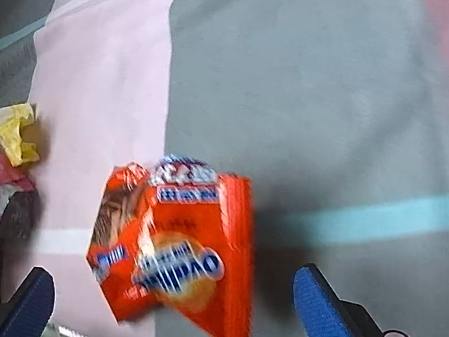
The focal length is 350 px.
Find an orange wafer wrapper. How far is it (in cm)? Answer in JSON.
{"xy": [172, 239], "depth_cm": 12.5}
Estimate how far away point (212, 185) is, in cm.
12.4
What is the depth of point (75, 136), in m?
0.22
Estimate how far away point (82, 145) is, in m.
0.22
